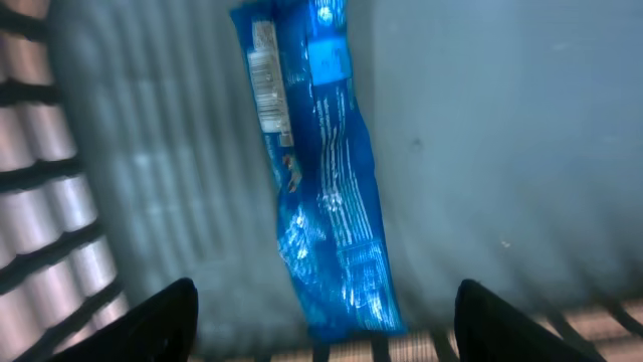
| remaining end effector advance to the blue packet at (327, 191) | 3.1 inches |
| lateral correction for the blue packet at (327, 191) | right by 0.1 inches |
